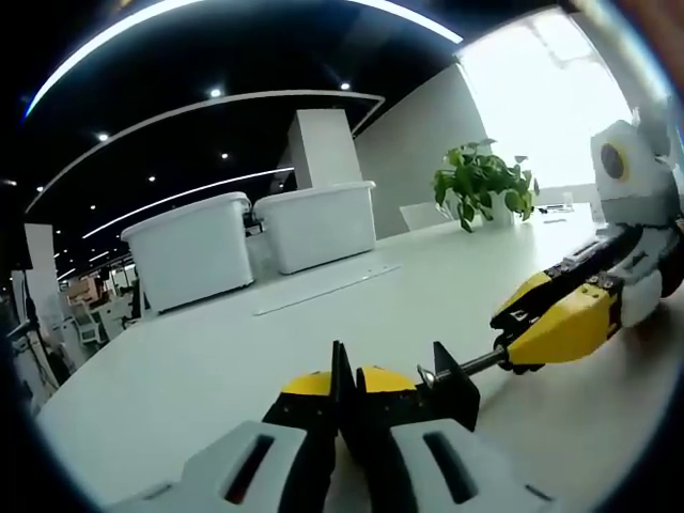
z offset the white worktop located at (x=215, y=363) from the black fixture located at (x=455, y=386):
5 inches
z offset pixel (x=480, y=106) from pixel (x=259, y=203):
44 inches
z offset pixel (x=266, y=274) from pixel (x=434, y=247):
7 inches
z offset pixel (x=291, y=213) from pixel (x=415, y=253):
4 inches
